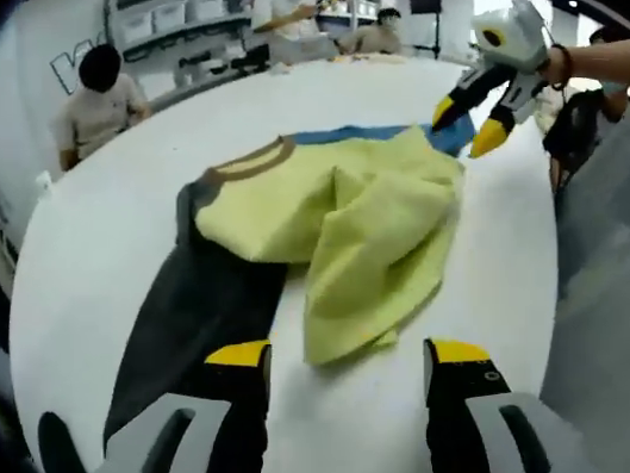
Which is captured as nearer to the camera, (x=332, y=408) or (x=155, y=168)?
(x=332, y=408)

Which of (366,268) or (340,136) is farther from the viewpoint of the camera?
(340,136)

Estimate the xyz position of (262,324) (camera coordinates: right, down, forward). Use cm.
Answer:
(-3.8, 6.1, 16.9)

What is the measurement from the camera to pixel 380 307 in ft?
0.536

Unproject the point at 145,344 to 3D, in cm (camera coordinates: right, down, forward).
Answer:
(-13.7, 8.5, 15.5)

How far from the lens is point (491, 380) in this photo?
62 mm

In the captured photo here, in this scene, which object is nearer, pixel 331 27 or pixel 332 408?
pixel 332 408

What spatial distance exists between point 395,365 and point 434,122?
275 mm

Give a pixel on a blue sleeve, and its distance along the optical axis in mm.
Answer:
[350, 136], 358 mm

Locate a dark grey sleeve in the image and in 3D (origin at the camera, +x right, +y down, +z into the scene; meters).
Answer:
(188, 313), at (-0.099, 0.059, 0.174)

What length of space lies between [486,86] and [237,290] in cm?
34.2

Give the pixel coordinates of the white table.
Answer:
(111, 207)

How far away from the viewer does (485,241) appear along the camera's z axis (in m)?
0.200

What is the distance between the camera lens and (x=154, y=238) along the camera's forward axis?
246 millimetres

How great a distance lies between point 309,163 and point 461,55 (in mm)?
3761

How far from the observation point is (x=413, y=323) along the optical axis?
0.518 ft

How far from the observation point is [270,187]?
276 millimetres

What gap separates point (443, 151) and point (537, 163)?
19.4 centimetres

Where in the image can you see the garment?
(350, 212)

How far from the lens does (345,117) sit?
1.441 feet

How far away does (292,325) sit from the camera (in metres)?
0.167
